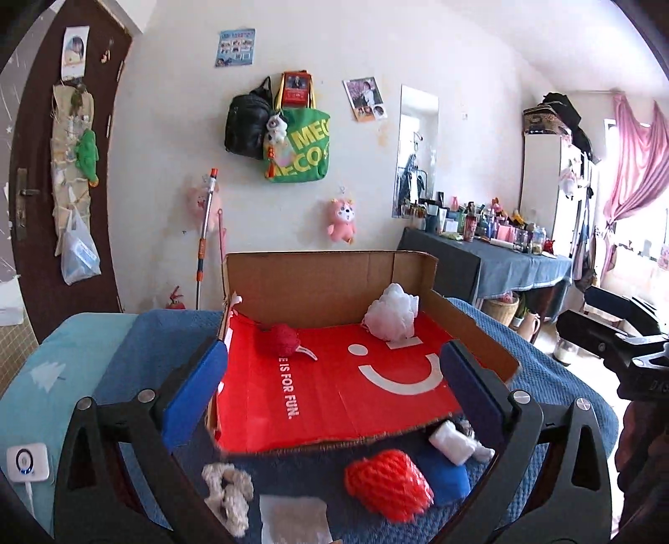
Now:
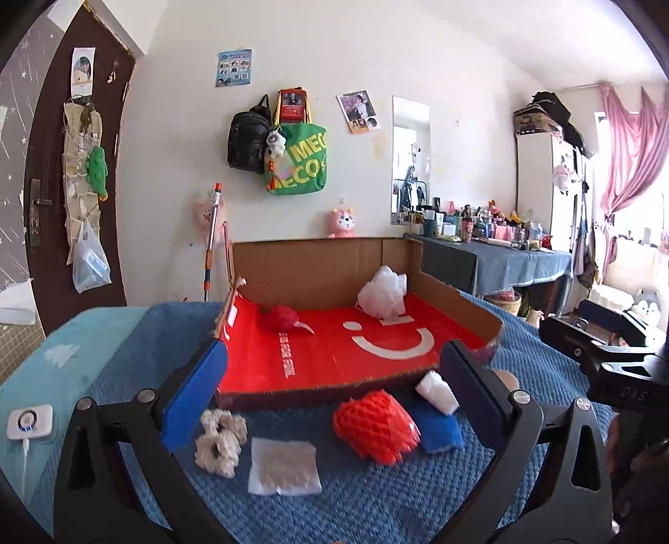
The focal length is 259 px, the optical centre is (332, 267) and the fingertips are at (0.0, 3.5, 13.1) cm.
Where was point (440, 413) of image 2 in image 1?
[451, 464]
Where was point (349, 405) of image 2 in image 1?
[362, 466]
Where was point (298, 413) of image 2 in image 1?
[305, 462]
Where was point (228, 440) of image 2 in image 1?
[236, 503]
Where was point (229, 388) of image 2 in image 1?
[230, 445]
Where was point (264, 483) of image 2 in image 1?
[277, 541]
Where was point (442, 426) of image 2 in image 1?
[452, 477]
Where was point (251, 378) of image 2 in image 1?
[251, 422]
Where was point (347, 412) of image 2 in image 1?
[360, 473]
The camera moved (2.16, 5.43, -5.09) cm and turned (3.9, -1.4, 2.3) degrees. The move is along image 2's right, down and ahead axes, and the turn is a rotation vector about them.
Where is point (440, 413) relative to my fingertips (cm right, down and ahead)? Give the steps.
Same point in image 1: (451, 464)
Lens distortion: too large to triangulate
Depth ≈ 21.8 cm
Right of the camera ≈ 11.2 cm
Down from the camera ≈ 15.0 cm
From the fingertips = (right, down, depth) - fingertips = (11.2, 15.0, 21.8) - (0.0, 3.5, 13.1) = (11.2, 11.5, 8.7) cm
If I closed now, would that point be between the fingertips? no
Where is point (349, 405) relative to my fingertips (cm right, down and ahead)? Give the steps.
Same point in image 1: (362, 466)
Lens distortion: too large to triangulate
Depth ≈ 20.7 cm
Right of the camera ≈ 1.6 cm
Down from the camera ≈ 12.4 cm
From the fingertips = (right, down, depth) - fingertips = (1.6, 12.4, 20.7) - (0.0, 3.5, 13.1) = (1.6, 8.9, 7.6) cm
If I closed now, would that point be between the fingertips? no
